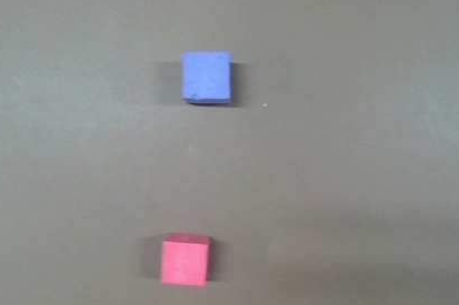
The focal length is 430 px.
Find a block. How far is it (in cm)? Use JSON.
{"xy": [205, 68], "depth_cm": 55.2}
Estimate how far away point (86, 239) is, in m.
0.641
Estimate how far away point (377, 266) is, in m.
0.652
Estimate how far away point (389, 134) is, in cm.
62.5
